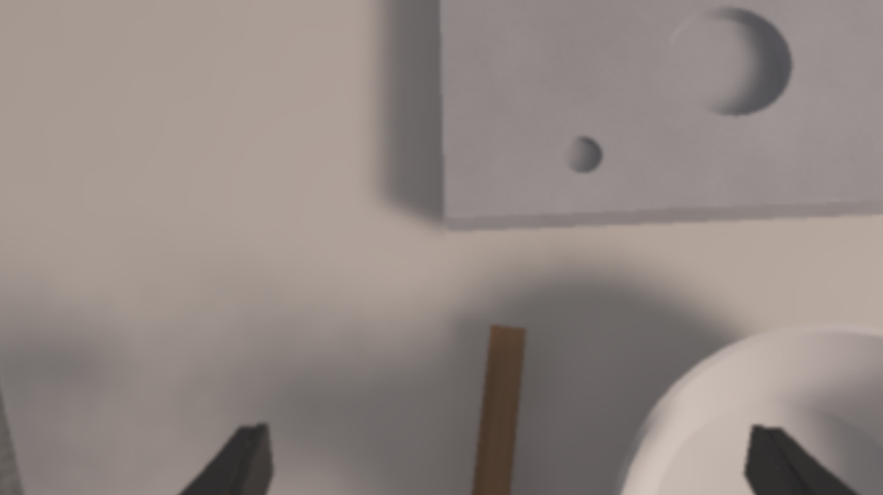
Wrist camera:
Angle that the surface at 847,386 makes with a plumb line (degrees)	24°
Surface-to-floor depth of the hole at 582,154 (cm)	0.4cm
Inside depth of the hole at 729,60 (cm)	0.7cm
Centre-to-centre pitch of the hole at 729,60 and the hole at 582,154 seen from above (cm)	4.7cm
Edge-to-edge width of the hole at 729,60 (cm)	3.2cm
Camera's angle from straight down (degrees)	13°
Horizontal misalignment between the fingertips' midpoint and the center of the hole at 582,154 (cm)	7.3cm
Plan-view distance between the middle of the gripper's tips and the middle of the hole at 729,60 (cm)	11.2cm
